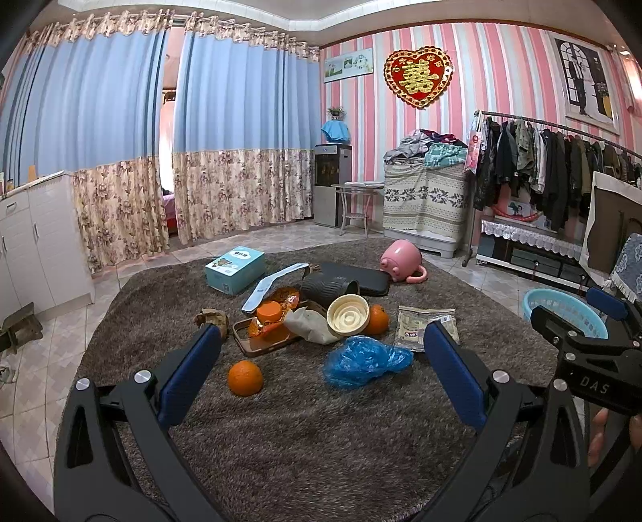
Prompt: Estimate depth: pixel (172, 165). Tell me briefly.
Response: Along the camera's viewing axis, pixel (172, 165) is 1.94 meters out.

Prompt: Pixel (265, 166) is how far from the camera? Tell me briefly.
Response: In this image, the depth of pixel (265, 166) is roughly 2.69 meters.

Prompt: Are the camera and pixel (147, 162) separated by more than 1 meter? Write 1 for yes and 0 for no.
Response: 1

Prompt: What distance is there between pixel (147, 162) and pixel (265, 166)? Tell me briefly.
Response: A string stretched from pixel (147, 162) to pixel (265, 166) would measure 1.35 meters.

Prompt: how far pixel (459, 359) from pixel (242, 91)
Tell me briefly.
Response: Straight-line distance, pixel (459, 359) to pixel (242, 91): 2.93 meters.

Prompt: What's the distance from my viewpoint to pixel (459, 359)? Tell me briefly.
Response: Looking through the camera, pixel (459, 359) is about 0.08 meters away.

